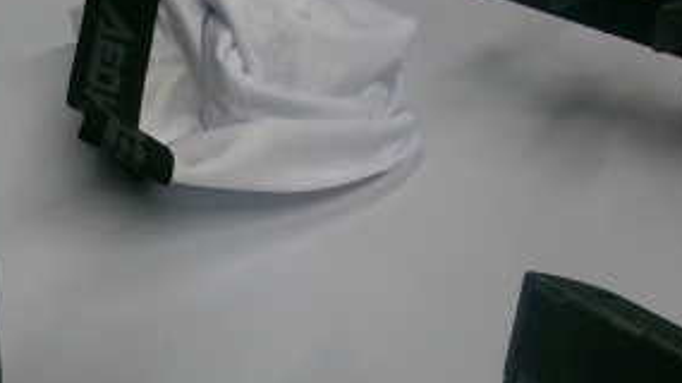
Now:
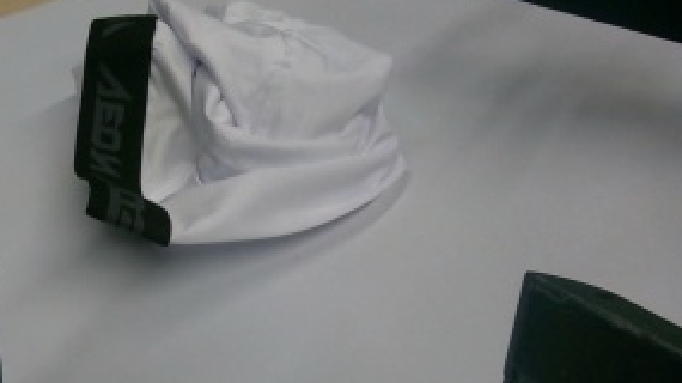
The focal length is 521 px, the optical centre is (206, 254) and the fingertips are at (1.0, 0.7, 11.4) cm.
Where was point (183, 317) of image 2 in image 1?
[180, 270]
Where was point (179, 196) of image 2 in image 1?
[181, 142]
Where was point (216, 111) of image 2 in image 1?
[228, 57]
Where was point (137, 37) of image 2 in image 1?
out of view
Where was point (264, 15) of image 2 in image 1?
out of view
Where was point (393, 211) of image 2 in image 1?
[406, 186]
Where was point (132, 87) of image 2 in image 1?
[137, 27]
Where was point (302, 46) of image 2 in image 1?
[324, 0]
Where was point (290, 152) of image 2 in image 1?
[305, 107]
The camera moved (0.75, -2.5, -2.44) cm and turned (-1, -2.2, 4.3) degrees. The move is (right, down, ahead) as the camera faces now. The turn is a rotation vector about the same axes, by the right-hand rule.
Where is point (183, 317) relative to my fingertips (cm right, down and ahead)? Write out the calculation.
In image 1: (180, 270)
Lens distortion: small
Corrected for the turn = (180, 270) rotated by (1, 2.2, -4.3) degrees = (201, 262)
Parallax in y = 262 - 317 = -55 px
Pixels from centre = 262 - 254 = 8 px
Depth = (focal length · move down - pixels from centre · move ahead) / parallax = (521 · (-2.5) - 8 · (-2.44)) / (-55) = (-1302.5 - (-19.52)) / (-55) = -1282.98 / (-55) = 23.3 cm
Right of the camera = (x - centre x) · depth / focal length = (183 - 206) · 23.3 / 521 = -1.0 cm
Down from the camera = (y - centre y) · depth / focal length = (317 - 254) · 23.3 / 521 = 2.8 cm
Offset = (right, down, depth) - fingertips = (-1.0, 2.8, 23.3) - (1.0, 0.7, 11.4) = (-2.0, 2.1, 11.9) cm
Would closing now pinch that exact spot? no
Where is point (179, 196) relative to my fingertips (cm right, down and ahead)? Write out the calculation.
In image 1: (181, 142)
Lens distortion: small
Corrected for the turn = (181, 142) rotated by (1, 2.2, -4.3) degrees = (192, 134)
Parallax in y = 134 - 196 = -62 px
Pixels from centre = 134 - 254 = -120 px
Depth = (focal length · move down - pixels from centre · move ahead) / parallax = (521 · (-2.5) - (-120) · (-2.44)) / (-62) = (-1302.5 - 292.8) / (-62) = -1595.3 / (-62) = 25.7 cm
Right of the camera = (x - centre x) · depth / focal length = (179 - 206) · 25.7 / 521 = -1.3 cm
Down from the camera = (y - centre y) · depth / focal length = (196 - 254) · 25.7 / 521 = -2.9 cm
Offset = (right, down, depth) - fingertips = (-1.3, -2.9, 25.7) - (1.0, 0.7, 11.4) = (-2.3, -3.6, 14.3) cm
Would closing now pinch that exact spot? no
